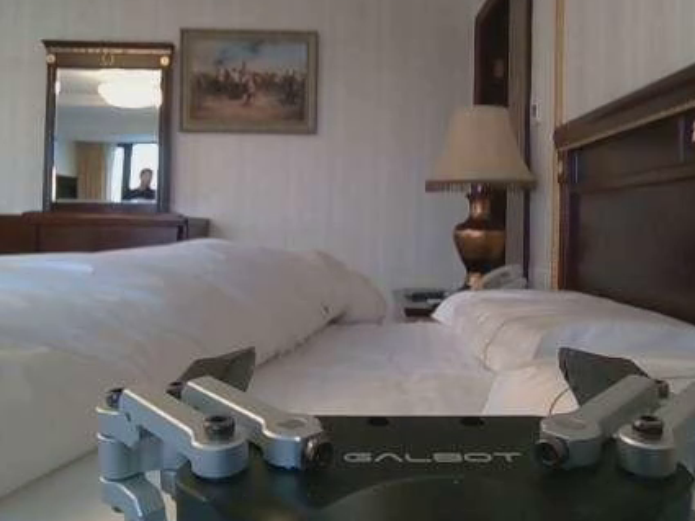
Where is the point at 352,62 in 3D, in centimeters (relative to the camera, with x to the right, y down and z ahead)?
(3.0, -116.2, 367.1)

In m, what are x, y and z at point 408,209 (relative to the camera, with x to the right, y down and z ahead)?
(0.355, -0.302, 3.720)

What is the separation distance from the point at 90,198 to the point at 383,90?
1792 millimetres

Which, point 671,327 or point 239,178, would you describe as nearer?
point 671,327

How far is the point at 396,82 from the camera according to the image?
3.68 meters

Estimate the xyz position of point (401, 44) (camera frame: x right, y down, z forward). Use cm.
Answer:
(31.7, -127.2, 366.4)

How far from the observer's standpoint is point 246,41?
3.66 m

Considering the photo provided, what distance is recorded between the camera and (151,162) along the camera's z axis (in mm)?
3686

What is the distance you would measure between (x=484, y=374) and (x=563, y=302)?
38.1 cm

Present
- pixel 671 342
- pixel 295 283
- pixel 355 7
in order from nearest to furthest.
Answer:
pixel 671 342 → pixel 295 283 → pixel 355 7

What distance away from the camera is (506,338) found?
1.25 meters

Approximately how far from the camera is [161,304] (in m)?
0.99

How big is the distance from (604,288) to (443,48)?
2.37m

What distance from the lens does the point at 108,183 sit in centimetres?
369.6

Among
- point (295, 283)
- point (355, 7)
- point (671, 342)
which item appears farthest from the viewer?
point (355, 7)

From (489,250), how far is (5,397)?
1.94 m

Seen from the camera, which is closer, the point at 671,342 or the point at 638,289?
the point at 671,342

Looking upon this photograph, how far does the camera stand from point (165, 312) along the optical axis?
990 mm

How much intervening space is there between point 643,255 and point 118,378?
117.6 centimetres

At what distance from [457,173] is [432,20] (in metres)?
1.72

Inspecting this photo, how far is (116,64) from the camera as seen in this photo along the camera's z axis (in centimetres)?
364.1

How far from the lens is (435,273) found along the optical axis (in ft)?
12.26
